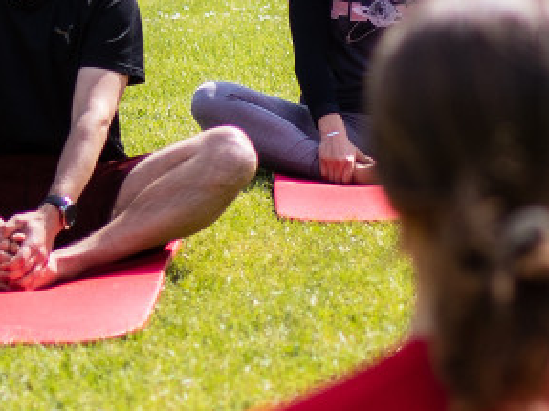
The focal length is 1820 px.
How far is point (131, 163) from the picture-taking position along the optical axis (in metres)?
6.31

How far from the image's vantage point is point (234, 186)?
6027 mm

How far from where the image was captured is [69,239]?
20.9 feet

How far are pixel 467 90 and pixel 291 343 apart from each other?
3.55m

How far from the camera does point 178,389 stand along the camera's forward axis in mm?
4689

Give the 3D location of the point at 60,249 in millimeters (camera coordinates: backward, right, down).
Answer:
(-6044, -649, 139)

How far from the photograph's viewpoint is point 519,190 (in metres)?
1.53

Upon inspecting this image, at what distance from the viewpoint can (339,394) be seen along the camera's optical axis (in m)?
1.67

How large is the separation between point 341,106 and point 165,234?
5.87 ft

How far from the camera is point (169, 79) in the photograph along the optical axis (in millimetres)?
10017

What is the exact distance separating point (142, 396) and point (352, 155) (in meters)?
2.62

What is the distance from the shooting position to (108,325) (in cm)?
528

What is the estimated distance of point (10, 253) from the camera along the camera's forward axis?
5744 mm

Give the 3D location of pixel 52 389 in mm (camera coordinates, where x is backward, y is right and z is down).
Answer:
(-4763, -530, 456)

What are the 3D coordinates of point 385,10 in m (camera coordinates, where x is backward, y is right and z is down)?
(-7.41, 0.44, -0.78)
